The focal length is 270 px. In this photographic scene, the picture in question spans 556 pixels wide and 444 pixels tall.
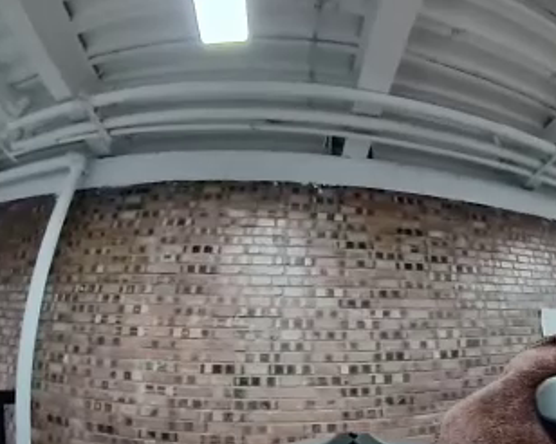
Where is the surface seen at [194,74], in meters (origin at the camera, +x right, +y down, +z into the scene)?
(-0.587, -1.000, 1.880)

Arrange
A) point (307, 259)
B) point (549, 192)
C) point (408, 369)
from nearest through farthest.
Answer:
point (408, 369) < point (307, 259) < point (549, 192)

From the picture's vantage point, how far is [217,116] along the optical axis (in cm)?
168.2

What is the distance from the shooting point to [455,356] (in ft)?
3.869

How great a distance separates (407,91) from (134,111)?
187.0 centimetres

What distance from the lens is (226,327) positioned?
139.1 centimetres

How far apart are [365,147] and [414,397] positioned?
162.3 centimetres

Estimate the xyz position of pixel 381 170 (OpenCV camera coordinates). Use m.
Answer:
(0.702, -0.386, 1.855)

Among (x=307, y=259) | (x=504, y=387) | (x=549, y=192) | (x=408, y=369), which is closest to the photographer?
(x=504, y=387)

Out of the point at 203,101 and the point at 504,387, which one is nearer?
the point at 504,387

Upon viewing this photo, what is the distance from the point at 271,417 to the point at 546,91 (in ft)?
9.250

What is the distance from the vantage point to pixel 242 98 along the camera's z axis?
1.864m

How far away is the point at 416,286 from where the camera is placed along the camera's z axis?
1422 mm

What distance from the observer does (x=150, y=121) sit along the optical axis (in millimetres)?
1717

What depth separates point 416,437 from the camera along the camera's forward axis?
0.979 m

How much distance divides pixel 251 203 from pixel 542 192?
96.77 inches

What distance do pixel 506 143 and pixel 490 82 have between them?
1.641ft

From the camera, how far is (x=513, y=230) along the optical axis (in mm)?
1592

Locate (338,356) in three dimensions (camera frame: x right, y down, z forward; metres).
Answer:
(0.292, 0.687, 1.257)

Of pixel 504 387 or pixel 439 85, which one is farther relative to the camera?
pixel 439 85

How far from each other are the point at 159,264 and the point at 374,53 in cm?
160.1

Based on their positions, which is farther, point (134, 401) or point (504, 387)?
point (134, 401)

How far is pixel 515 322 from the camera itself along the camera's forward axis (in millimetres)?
1235
